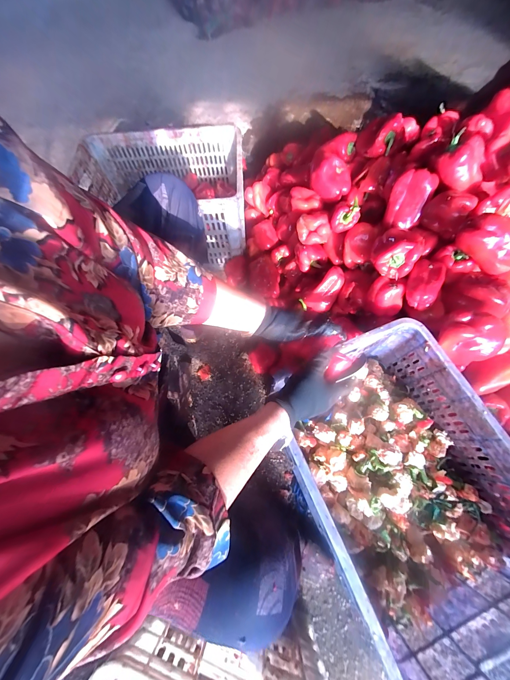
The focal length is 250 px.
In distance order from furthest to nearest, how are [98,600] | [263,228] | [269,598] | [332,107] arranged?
[332,107]
[263,228]
[269,598]
[98,600]

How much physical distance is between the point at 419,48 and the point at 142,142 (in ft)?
6.075

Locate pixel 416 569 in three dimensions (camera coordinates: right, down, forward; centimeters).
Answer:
(33.3, 47.3, 50.6)

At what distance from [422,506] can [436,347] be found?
317mm

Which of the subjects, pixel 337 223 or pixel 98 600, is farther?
pixel 337 223

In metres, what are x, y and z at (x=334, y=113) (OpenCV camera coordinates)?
(0.383, -1.092, 1.183)

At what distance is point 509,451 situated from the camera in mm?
419

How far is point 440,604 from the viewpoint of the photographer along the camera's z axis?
47.2cm

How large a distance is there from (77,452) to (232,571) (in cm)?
19.7

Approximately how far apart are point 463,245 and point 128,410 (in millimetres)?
625

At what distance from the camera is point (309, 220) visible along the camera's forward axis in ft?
2.086

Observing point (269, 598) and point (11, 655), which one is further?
point (269, 598)

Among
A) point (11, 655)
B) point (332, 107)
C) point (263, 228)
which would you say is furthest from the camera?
point (332, 107)

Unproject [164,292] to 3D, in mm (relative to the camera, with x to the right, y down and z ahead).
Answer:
(-119, -62, 321)

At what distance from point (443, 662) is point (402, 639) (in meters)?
0.079

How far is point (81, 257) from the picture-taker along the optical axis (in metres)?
0.199

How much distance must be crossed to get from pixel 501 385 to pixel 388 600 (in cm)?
50.5

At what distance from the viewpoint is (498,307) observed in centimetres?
47.9

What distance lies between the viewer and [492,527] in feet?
1.677

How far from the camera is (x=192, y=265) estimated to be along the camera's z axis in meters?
0.338

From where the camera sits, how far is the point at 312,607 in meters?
0.559

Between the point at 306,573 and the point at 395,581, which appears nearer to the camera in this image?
the point at 395,581

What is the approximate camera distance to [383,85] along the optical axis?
1247mm
